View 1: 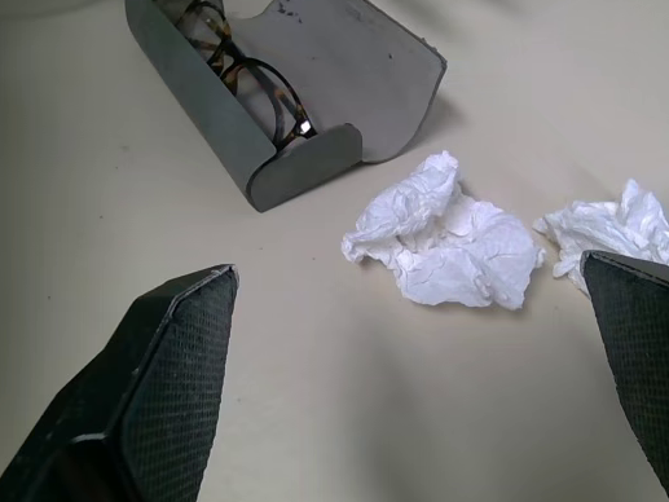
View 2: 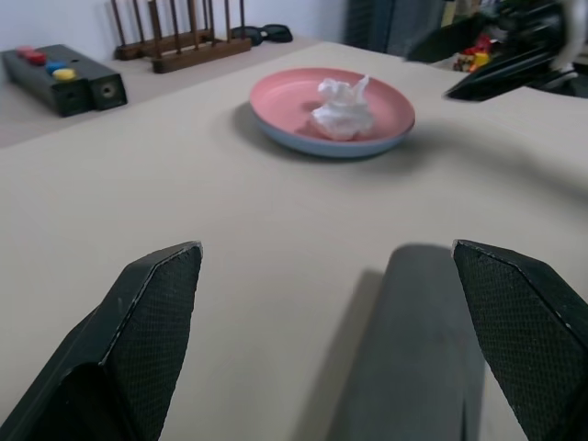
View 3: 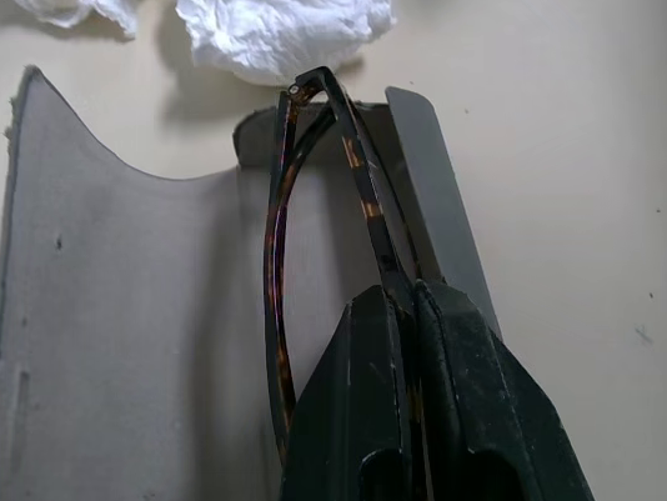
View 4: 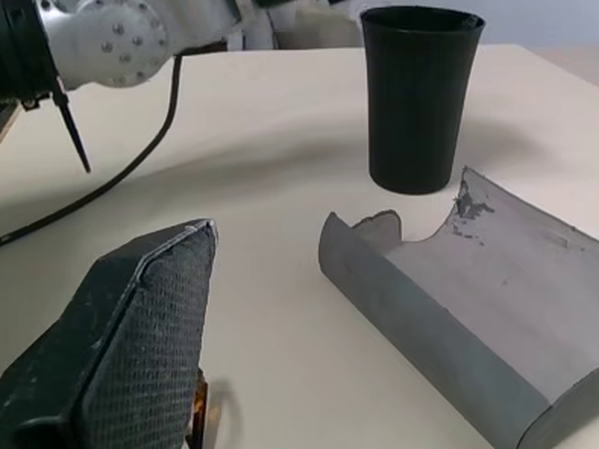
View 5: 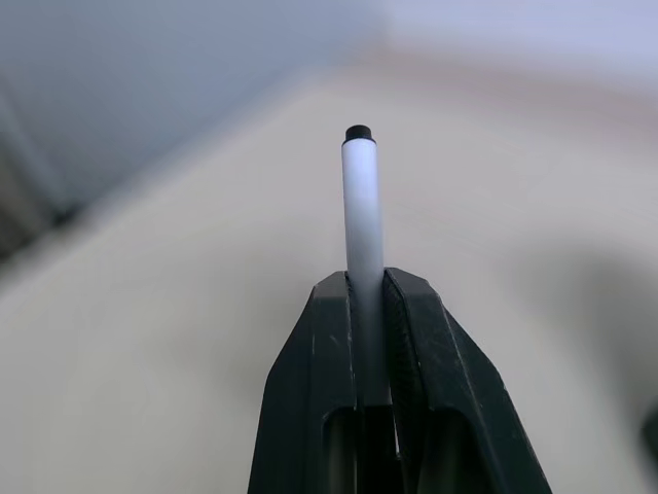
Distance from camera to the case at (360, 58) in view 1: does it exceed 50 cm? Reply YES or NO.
NO.
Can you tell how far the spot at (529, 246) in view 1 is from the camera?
The distance between the lens and the spot at (529, 246) in view 1 is 20.2 cm.
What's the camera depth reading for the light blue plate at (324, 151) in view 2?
From the lens, the light blue plate at (324, 151) in view 2 is about 35.9 cm away.
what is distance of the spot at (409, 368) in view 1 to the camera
The z-distance from the camera to the spot at (409, 368) in view 1 is 18.6 cm.
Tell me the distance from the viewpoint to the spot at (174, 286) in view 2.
The spot at (174, 286) in view 2 appears at a camera distance of 8.1 cm.
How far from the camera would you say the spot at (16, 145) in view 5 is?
The camera is separated from the spot at (16, 145) in view 5 by 83.0 cm.
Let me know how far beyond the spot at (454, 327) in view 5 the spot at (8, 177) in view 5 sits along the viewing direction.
The extra depth of the spot at (8, 177) in view 5 over the spot at (454, 327) in view 5 is 74.7 cm.
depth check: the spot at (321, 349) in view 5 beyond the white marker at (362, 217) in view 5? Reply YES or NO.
NO.
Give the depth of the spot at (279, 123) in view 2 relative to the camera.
Relative to the camera, the spot at (279, 123) in view 2 sits at a depth of 41.6 cm.
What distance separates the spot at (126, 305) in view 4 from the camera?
Measured from the camera, the spot at (126, 305) in view 4 is 7.1 cm away.
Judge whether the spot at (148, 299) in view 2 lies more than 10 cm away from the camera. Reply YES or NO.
NO.
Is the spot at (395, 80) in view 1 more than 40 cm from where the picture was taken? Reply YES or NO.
NO.
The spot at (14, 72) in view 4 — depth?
The distance from the camera to the spot at (14, 72) in view 4 is 33.5 cm.
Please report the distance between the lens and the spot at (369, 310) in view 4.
The image puts the spot at (369, 310) in view 4 at a depth of 30.3 cm.
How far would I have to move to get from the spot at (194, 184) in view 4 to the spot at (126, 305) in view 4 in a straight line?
The Euclidean distance from the spot at (194, 184) in view 4 to the spot at (126, 305) in view 4 measures 36.9 cm.
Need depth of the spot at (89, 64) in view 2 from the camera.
The camera is separated from the spot at (89, 64) in view 2 by 47.6 cm.
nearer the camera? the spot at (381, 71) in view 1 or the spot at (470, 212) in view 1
Of the two, the spot at (381, 71) in view 1 and the spot at (470, 212) in view 1, the one nearest the camera is the spot at (470, 212) in view 1.
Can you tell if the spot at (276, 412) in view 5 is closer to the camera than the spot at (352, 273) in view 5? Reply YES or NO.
YES.
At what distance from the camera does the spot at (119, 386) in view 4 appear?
As far as I can tell, the spot at (119, 386) in view 4 is 6.7 cm from the camera.
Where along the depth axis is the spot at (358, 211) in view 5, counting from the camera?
From where the picture was taken, the spot at (358, 211) in view 5 is about 9.6 cm away.
